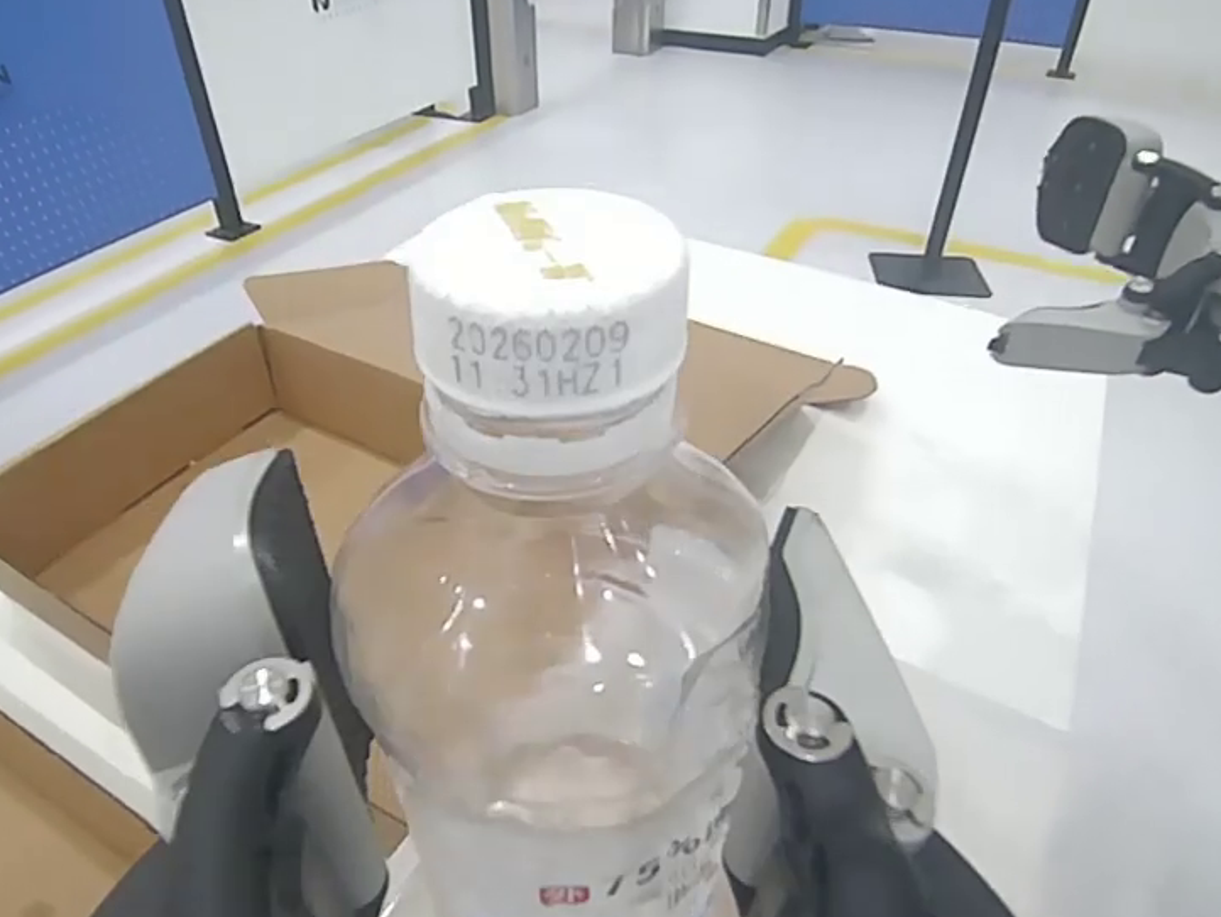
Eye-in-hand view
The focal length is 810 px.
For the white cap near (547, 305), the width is 30 millimeters.
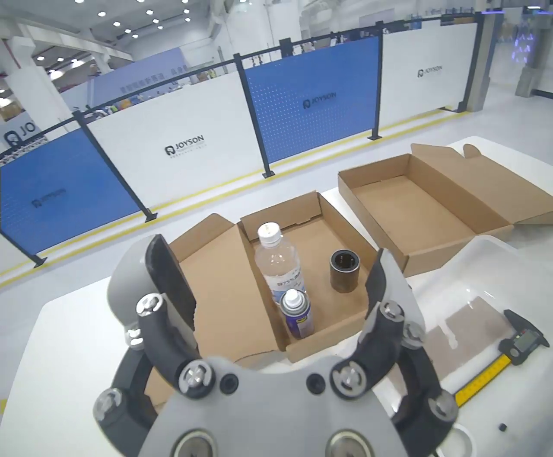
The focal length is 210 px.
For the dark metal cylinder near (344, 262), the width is 46 millimeters.
